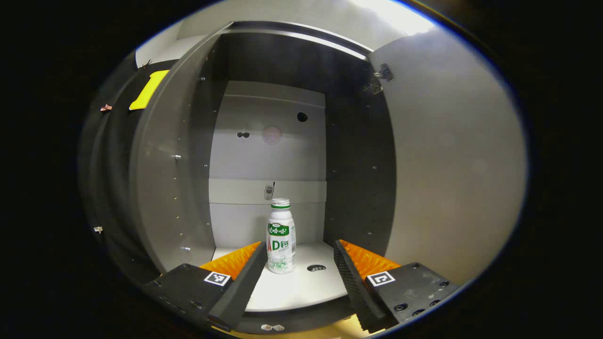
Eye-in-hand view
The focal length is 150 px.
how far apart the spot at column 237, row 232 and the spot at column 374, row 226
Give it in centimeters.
37.4 cm
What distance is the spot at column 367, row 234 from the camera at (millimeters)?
283 mm
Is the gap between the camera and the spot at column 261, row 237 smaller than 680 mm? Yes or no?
yes
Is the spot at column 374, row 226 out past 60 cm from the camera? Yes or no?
no
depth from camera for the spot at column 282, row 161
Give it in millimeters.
452 mm
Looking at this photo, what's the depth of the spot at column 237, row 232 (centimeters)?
39.2 cm
